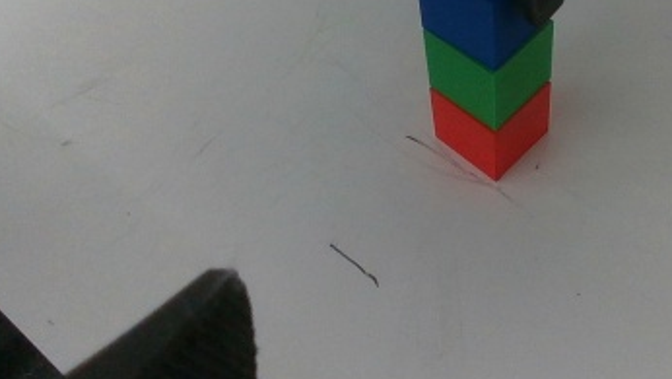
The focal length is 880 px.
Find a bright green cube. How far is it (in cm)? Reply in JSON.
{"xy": [488, 92], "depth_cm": 45.2}
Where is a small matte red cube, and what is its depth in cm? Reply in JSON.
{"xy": [488, 146], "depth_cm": 49.7}
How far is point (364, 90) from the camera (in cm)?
57.2
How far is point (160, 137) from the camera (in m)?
0.556
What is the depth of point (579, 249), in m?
0.495
